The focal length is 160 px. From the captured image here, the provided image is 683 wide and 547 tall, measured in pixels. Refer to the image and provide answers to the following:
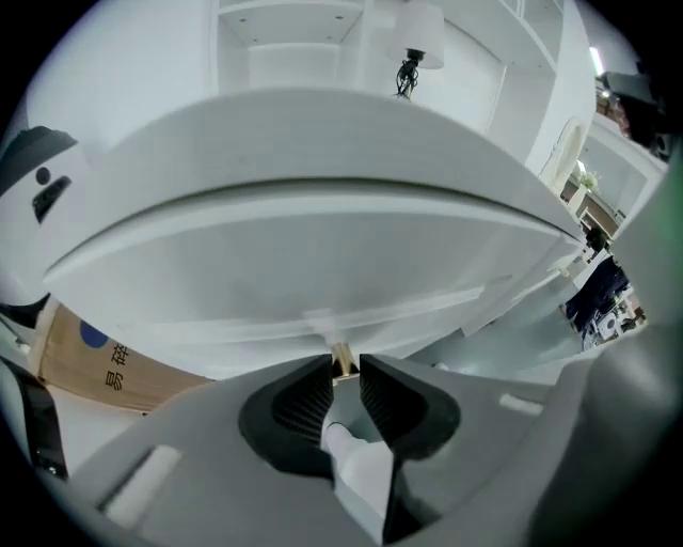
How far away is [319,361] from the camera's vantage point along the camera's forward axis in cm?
9.4

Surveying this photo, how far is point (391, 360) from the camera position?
9.4 centimetres

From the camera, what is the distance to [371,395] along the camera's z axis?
0.097 meters

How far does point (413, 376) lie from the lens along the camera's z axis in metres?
0.070

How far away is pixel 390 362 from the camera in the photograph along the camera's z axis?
0.091m
